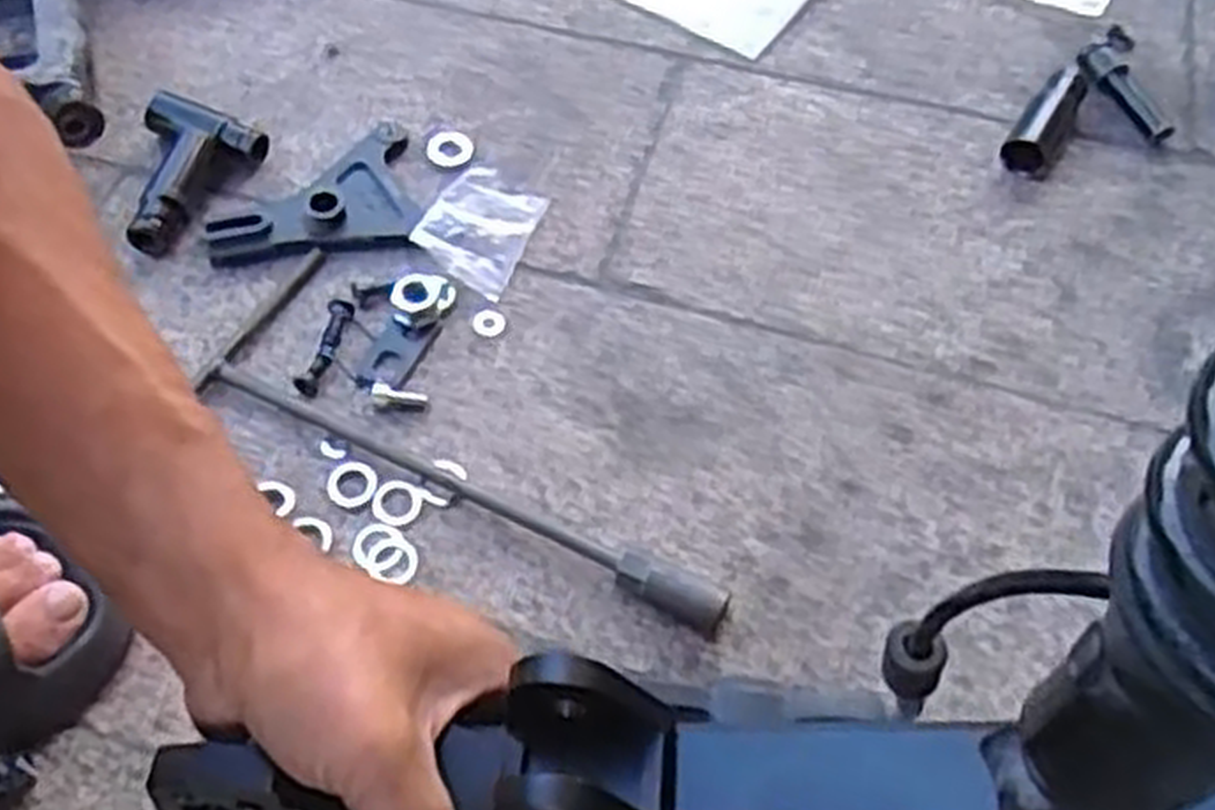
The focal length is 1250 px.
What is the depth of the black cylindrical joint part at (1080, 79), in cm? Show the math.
Edges: (1000, 161), (1147, 93)
True size ~ 9.8 cm
Size in pixels = sqrt((1147 - 1000)**2 + (161 - 93)**2) = 162 px
Depth = focal length * true size / size in pixels = 1250 * 9.8 / 162 = 75.6 cm
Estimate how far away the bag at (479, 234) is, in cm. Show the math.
Edges: (495, 170), (442, 269)
True size ~ 6.4 cm
Size in pixels = sqrt((495 - 442)**2 + (269 - 170)**2) = 112 px
Depth = focal length * true size / size in pixels = 1250 * 6.4 / 112 = 71.4 cm
